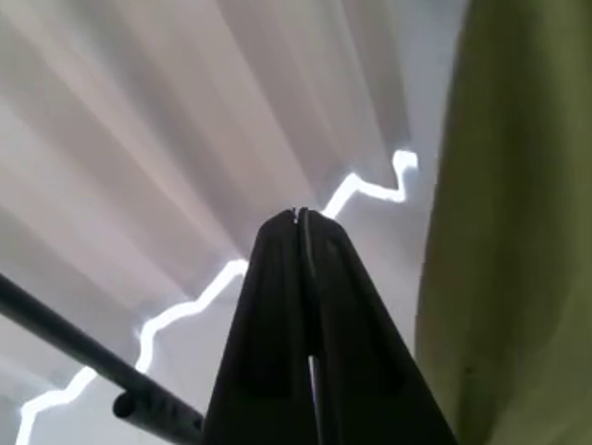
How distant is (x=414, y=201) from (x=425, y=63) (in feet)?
1.145

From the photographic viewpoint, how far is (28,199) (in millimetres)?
1001

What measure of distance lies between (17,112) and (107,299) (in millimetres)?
539

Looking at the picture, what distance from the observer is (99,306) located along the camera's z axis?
1228 mm

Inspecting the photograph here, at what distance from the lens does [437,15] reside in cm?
118.8

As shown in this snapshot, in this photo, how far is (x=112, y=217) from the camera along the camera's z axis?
1.119m

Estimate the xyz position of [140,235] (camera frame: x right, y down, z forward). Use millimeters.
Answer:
(-359, 30, 1187)

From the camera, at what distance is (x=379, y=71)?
1.233 m

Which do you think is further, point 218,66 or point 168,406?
point 218,66

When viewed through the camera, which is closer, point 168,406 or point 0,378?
point 168,406

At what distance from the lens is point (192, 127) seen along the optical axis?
1.076 meters

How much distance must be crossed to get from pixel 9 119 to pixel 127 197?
292mm

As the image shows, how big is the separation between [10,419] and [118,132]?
34.08 inches

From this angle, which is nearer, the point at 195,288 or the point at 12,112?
the point at 12,112

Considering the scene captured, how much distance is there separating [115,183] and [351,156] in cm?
61.3

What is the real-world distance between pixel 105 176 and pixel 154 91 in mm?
205

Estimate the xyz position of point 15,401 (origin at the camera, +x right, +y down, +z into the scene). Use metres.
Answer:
(-0.745, 0.474, 1.321)

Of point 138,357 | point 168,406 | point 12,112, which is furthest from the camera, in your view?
point 138,357

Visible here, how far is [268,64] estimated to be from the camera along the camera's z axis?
1.082m

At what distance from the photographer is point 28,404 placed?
1345 millimetres

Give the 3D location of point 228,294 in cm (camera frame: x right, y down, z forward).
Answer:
(-18.1, 19.1, 138.0)

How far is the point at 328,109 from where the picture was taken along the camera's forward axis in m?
1.252

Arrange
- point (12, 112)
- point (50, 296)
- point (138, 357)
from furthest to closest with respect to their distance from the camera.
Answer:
1. point (138, 357)
2. point (50, 296)
3. point (12, 112)
